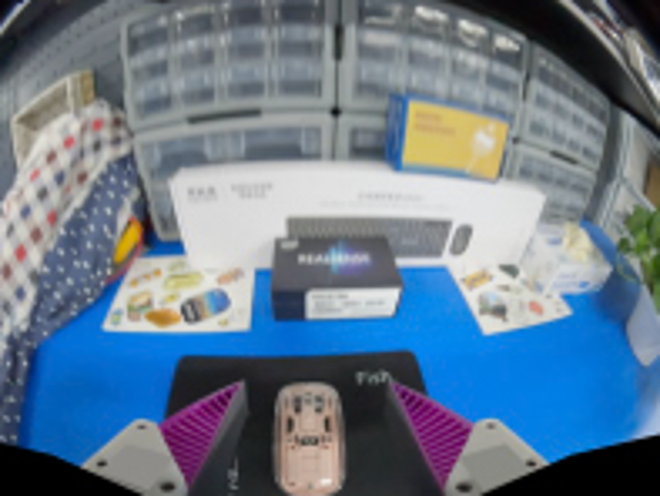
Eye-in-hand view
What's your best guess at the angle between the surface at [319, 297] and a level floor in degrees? Approximately 87°.
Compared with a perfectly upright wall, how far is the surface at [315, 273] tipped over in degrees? Approximately 86°.
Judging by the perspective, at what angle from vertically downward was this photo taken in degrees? Approximately 54°.
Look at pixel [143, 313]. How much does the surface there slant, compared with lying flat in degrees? Approximately 1°.
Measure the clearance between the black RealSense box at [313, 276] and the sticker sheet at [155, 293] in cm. Approximately 3.2 centimeters.
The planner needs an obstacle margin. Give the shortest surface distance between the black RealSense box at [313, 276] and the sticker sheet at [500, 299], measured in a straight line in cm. Approximately 11.3 centimeters.
